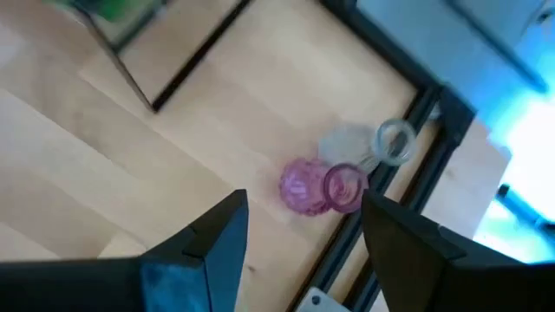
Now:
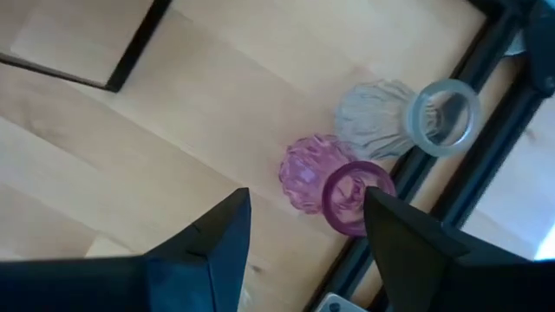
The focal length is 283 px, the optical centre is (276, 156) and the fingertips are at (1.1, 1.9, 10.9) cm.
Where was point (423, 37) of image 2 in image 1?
[377, 99]
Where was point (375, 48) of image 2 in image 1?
[346, 102]
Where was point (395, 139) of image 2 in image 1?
[366, 158]
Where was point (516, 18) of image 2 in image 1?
[434, 94]
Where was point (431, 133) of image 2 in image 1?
[389, 152]
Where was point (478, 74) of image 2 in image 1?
[415, 123]
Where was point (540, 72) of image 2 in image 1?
[451, 130]
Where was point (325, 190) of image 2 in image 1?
[324, 181]
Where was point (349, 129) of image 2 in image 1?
[331, 152]
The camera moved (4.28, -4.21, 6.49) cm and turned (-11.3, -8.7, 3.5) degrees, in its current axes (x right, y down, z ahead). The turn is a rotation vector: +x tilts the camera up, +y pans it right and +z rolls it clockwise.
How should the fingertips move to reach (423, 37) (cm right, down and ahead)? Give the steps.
In image 1: (377, 99)
Lens distortion: small, but the shift is too small to rely on once the turn is undone
Depth: about 24.3 cm
Right of the camera: about 12.8 cm
Down from the camera: about -10.3 cm
Offset = (right, down, depth) - fingertips = (12.8, -10.3, 24.3) - (1.1, 1.9, 10.9) = (11.7, -12.2, 13.4) cm
If I closed now, would that point be between the fingertips? no
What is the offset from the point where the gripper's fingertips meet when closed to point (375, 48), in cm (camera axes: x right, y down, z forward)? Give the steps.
In image 1: (346, 102)
Lens distortion: small
With the camera's turn undone = (346, 102) rotated by (11.3, 8.7, -3.5) degrees = (394, 30)
Disparity in x = 394 - 375 = 19 px
Pixels from centre = 394 - 276 = 118 px
Depth = (focal length * move right - pixels from centre * move ahead) / disparity = (283 * 4.28 - 118 * 6.49) / 19 = (1211.24 - 765.82) / 19 = 445.42 / 19 = 23.4 cm
Right of the camera = (x - centre x) * depth / focal length = (375 - 276) * 23.4 / 283 = 8.2 cm
Down from the camera = (y - centre y) * depth / focal length = (48 - 156) * 23.4 / 283 = -8.9 cm
Offset = (right, down, depth) - fingertips = (8.2, -8.9, 23.4) - (1.1, 1.9, 10.9) = (7.1, -10.8, 12.5) cm
If I closed now, would that point be between the fingertips? no
